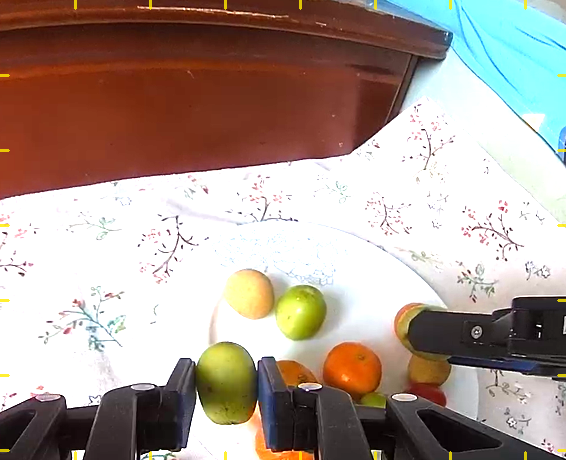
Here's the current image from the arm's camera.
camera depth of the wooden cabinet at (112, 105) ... 26.4 centimetres
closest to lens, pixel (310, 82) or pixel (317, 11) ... Pixel (317, 11)
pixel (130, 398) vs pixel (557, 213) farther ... Pixel (557, 213)
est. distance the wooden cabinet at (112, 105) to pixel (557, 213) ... 34.4 centimetres
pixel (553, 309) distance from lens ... 11.7 centimetres
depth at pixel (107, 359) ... 21.2 centimetres
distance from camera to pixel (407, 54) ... 36.9 centimetres
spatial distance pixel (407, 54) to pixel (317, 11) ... 13.0 centimetres
